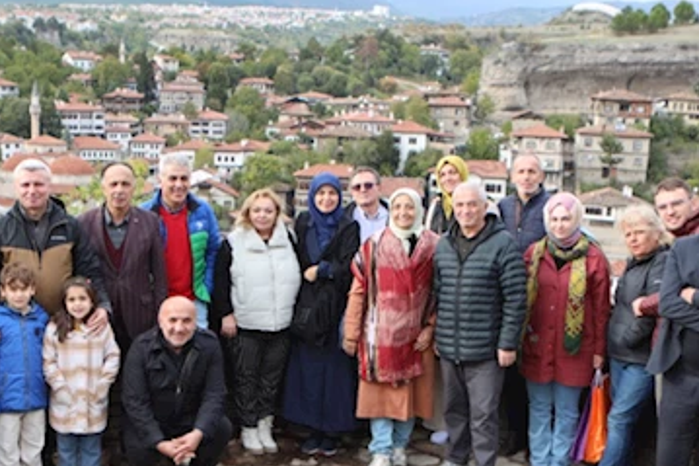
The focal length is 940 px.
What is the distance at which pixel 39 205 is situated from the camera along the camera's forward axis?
12.5 ft

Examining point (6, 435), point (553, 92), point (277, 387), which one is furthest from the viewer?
point (553, 92)

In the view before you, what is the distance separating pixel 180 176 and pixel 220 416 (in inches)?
41.7

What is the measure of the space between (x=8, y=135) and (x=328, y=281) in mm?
60146

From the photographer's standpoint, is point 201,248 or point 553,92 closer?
point 201,248

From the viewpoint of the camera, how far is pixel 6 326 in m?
3.71

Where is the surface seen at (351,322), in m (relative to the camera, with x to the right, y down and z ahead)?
(0.00, 0.41, 4.29)

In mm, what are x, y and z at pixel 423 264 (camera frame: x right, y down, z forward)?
(322, 138, 4174)

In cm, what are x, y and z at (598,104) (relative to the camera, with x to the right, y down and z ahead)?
(1848, -959, 7133)

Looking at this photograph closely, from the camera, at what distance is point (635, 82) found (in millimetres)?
75761

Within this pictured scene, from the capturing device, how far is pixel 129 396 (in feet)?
12.6

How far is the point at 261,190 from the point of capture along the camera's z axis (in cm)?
430

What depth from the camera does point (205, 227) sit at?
14.1ft

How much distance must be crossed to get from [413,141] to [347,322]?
58.4 meters

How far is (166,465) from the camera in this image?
4223 mm

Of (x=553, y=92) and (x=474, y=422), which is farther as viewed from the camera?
(x=553, y=92)

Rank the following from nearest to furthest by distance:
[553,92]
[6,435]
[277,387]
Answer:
[6,435], [277,387], [553,92]

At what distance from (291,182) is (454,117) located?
92.3 ft

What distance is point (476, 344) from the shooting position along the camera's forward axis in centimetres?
402

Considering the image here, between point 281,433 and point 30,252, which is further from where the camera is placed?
point 281,433

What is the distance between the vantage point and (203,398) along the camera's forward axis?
3947 millimetres

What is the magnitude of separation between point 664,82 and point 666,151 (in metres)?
12.6

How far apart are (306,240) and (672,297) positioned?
65.1 inches
